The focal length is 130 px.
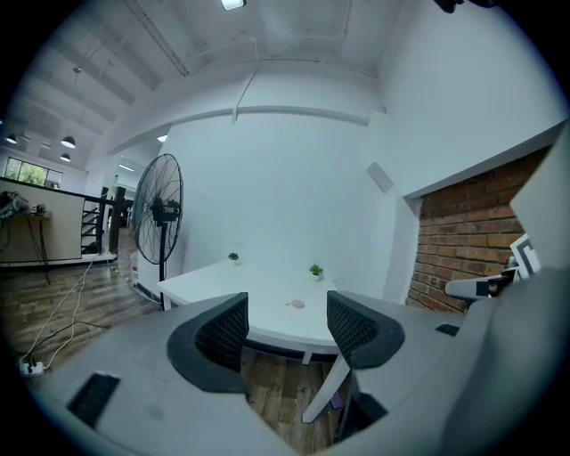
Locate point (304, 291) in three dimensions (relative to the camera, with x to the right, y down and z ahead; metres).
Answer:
(0.083, 0.323, 0.646)

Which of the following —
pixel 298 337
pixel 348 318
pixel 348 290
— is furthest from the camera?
pixel 348 290

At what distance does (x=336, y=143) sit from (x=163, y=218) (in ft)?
4.548

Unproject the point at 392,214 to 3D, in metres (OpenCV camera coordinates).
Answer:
(0.693, -0.095, 0.762)

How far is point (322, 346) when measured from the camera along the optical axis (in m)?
0.313

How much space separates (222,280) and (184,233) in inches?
29.48

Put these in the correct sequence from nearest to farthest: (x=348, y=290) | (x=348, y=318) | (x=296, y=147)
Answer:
(x=348, y=318) → (x=348, y=290) → (x=296, y=147)

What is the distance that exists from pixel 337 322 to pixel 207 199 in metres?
1.196

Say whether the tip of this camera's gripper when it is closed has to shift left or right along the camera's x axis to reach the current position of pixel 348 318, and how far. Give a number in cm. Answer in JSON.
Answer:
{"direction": "right", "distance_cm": 2.7}

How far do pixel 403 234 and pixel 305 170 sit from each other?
80.2 cm

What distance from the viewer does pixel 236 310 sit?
71mm

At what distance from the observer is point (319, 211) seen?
3.021 feet

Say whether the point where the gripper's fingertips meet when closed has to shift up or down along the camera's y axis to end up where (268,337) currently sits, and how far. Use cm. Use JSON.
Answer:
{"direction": "down", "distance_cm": 26.6}

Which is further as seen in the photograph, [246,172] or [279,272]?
[246,172]

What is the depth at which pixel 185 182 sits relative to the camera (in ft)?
3.392

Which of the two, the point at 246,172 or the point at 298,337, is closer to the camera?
the point at 298,337

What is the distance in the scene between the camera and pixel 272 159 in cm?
97.0

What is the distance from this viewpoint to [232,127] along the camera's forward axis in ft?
3.355

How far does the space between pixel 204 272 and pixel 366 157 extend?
53.52 inches

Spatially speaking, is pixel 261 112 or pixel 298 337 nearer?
pixel 298 337

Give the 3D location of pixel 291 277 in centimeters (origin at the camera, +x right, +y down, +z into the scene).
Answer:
(2.5, 31.6, 83.7)

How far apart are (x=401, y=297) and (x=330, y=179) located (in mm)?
970

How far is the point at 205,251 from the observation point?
38.48 inches

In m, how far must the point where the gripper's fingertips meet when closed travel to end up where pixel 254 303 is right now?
0.439

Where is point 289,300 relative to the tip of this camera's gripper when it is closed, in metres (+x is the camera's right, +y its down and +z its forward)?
(-0.003, 0.253, 0.421)

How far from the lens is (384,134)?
0.761 meters

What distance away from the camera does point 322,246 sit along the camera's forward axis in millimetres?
905
